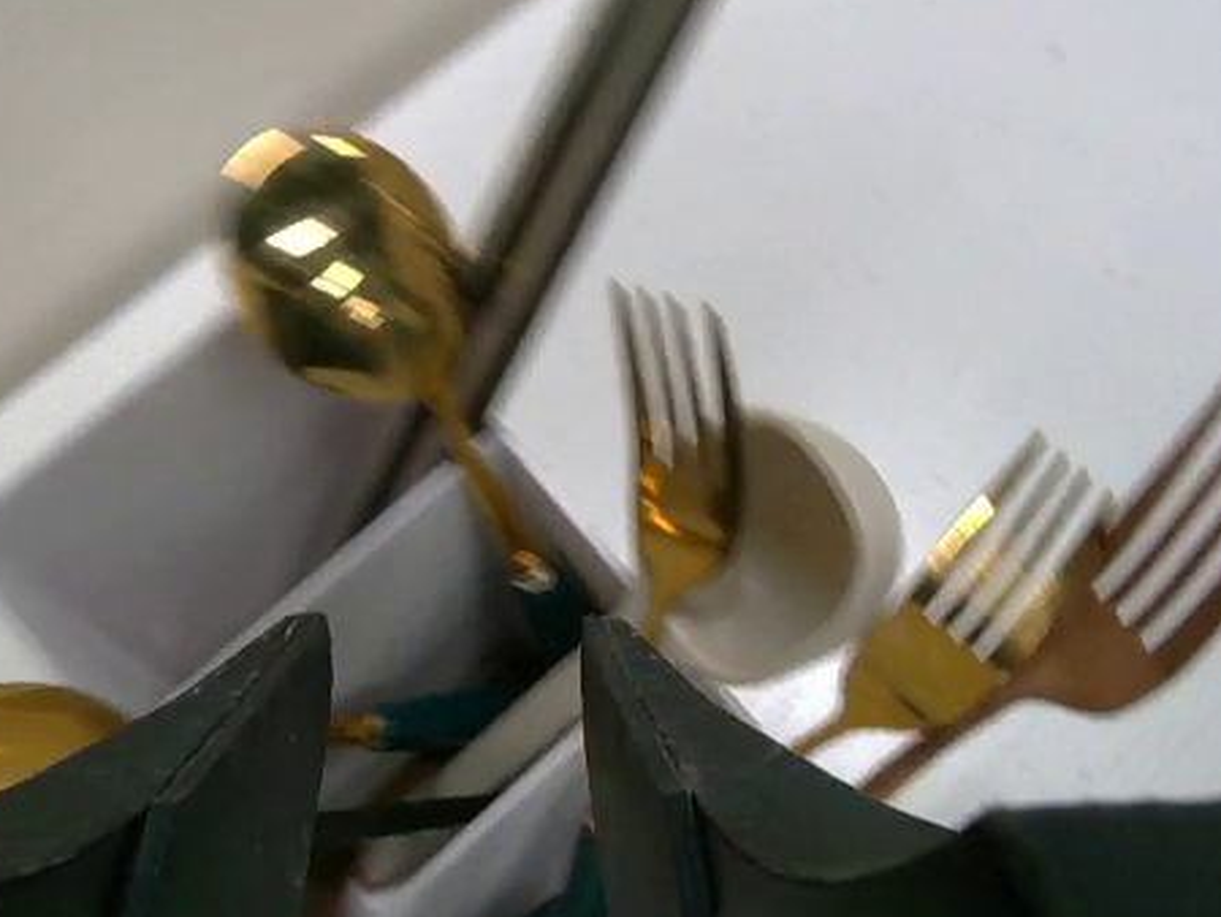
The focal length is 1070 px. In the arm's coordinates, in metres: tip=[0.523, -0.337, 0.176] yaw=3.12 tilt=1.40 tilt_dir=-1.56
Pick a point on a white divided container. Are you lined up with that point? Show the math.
White divided container: pixel (158, 511)
Spot straight below the gripper: (512, 765)
Offset right in the image ≈ -0.072 m
Offset up in the image ≈ 0.051 m
Image right, in the arm's axes = (cos(yaw), sin(yaw)) = (cos(3.12), sin(3.12)) = (-1.000, 0.022)
Image up, in the arm's axes = (-sin(yaw), cos(yaw)) = (-0.022, -1.000)
Move = offset right × image right + offset up × image up = -0.072 × (-1.000, 0.022) + 0.051 × (-0.022, -1.000) = (0.071, -0.053) m
Target = tip + move = (0.523, -0.337) + (0.071, -0.053) = (0.594, -0.390) m
Length of the move = √(0.071² + (-0.053)²) = 0.089 m
Lined up (within 0.02 m)? 0.089 ≥ 0.02, so no
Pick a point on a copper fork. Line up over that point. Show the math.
Copper fork: pixel (1173, 538)
Spot straight below the gripper: (512, 765)
Offset right in the image ≈ 0.113 m
Offset up in the image ≈ 0.021 m
Image right, in the arm's axes = (cos(yaw), sin(yaw)) = (cos(3.12), sin(3.12)) = (-1.000, 0.022)
Image up, in the arm's axes = (-sin(yaw), cos(yaw)) = (-0.022, -1.000)
Move = offset right × image right + offset up × image up = 0.113 × (-1.000, 0.022) + 0.021 × (-0.022, -1.000) = (-0.113, -0.019) m
Target = tip + move = (0.523, -0.337) + (-0.113, -0.019) = (0.410, -0.356) m
Length of the move = √((-0.113)² + (-0.019)²) = 0.115 m
Lined up already (within 0.02 m)? 0.115 ≥ 0.02, so no
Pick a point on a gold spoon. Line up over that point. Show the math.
Gold spoon: pixel (332, 250)
Spot straight below the gripper: (512, 765)
Offset right in the image ≈ -0.017 m
Offset up in the image ≈ 0.063 m
Image right, in the arm's axes = (cos(yaw), sin(yaw)) = (cos(3.12), sin(3.12)) = (-1.000, 0.022)
Image up, in the arm's axes = (-sin(yaw), cos(yaw)) = (-0.022, -1.000)
Move = offset right × image right + offset up × image up = -0.017 × (-1.000, 0.022) + 0.063 × (-0.022, -1.000) = (0.016, -0.063) m
Target = tip + move = (0.523, -0.337) + (0.016, -0.063) = (0.539, -0.400) m
Length of the move = √(0.016² + (-0.063)²) = 0.065 m
Lined up already (within 0.02 m)? 0.065 ≥ 0.02, so no
